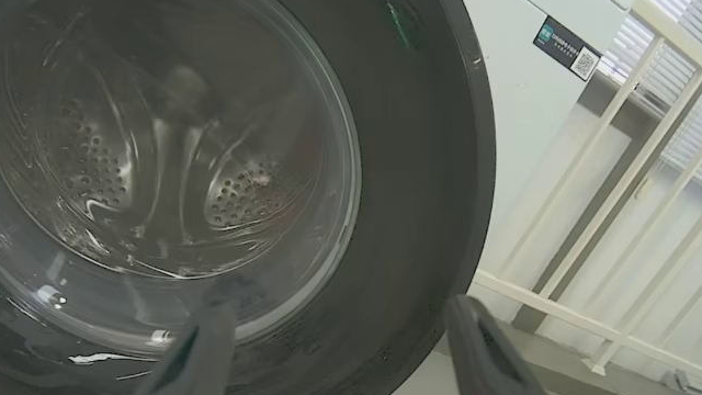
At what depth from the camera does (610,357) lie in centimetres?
185.8

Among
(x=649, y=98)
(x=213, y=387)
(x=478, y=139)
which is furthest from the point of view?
(x=649, y=98)

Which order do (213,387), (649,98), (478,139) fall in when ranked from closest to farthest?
1. (213,387)
2. (478,139)
3. (649,98)

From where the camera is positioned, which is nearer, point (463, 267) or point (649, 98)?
point (463, 267)

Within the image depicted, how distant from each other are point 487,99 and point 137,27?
258mm

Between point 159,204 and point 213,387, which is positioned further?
point 159,204

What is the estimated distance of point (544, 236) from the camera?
176.1 centimetres

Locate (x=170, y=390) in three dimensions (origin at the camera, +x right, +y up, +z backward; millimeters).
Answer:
(-27, -30, -79)

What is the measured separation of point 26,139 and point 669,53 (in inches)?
64.82

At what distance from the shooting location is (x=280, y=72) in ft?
1.394

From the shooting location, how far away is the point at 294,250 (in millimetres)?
471

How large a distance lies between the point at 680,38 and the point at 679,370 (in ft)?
4.188

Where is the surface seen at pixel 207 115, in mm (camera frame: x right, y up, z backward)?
(-115, 64, -446)

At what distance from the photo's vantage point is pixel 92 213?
463 millimetres

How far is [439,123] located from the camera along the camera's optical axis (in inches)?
15.77

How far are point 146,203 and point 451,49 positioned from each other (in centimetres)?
28.2

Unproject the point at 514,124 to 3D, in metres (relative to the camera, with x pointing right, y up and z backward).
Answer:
(0.143, 0.061, -0.471)

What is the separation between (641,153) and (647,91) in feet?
0.602

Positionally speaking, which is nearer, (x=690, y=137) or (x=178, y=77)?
(x=178, y=77)

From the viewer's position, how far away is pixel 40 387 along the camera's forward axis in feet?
1.389

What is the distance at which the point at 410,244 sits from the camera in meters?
0.431

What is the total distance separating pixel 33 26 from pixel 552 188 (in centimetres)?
149.0

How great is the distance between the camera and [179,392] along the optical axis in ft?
0.259
